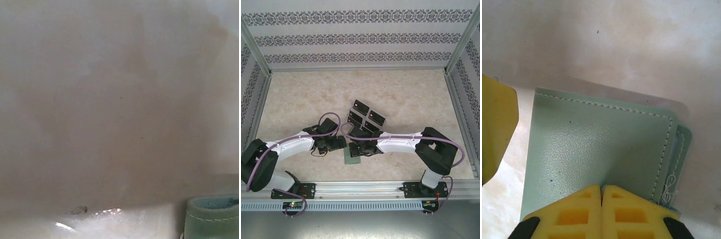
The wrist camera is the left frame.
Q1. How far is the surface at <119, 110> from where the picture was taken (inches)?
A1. 3.8 in.

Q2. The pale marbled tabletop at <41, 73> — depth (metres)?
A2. 0.084 m.

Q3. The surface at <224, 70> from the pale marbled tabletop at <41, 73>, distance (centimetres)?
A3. 6.3 cm.

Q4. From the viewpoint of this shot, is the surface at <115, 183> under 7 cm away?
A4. No.

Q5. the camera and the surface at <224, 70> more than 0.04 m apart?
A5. Yes.

